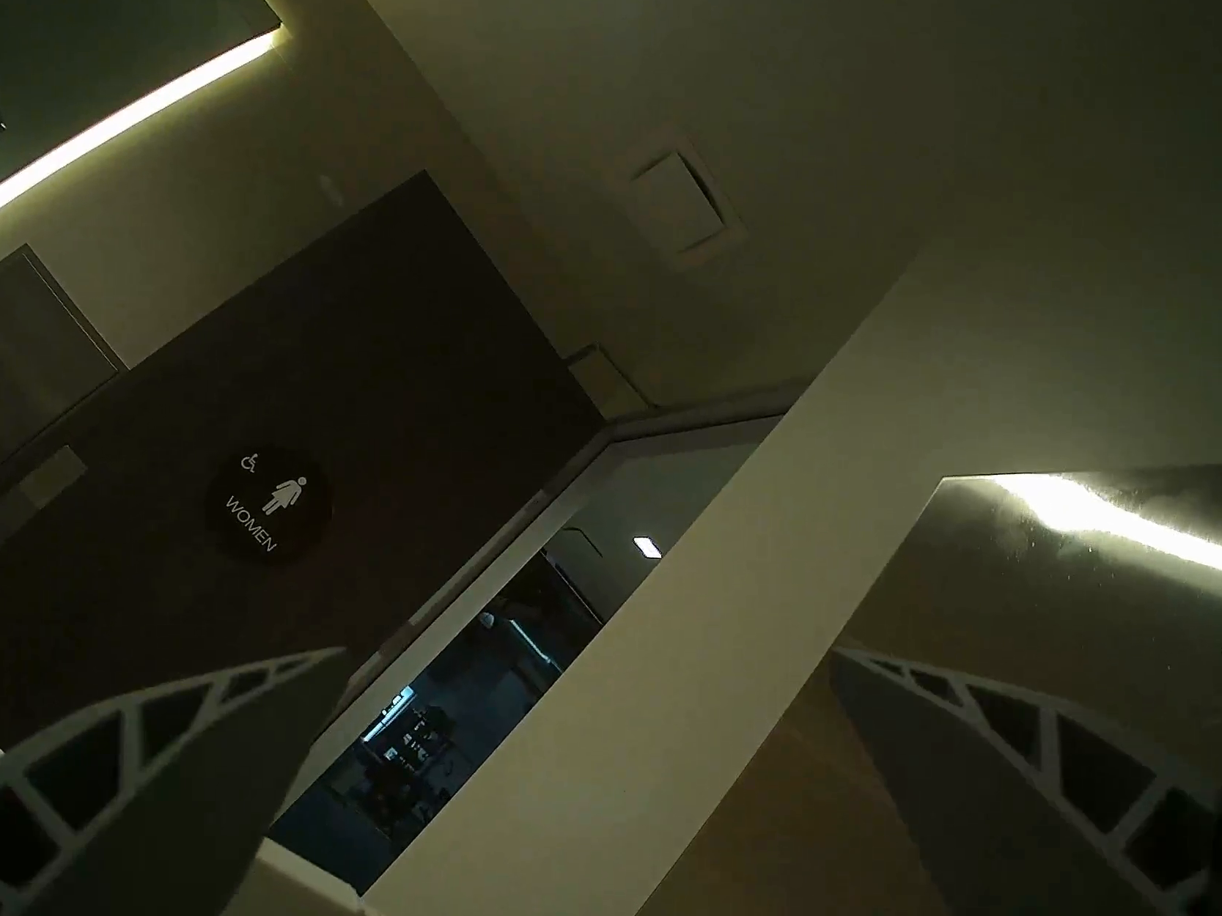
Input: Teleop here, how wide is the dark round door sign so I can set the jaws?
Output: 0.29 meters
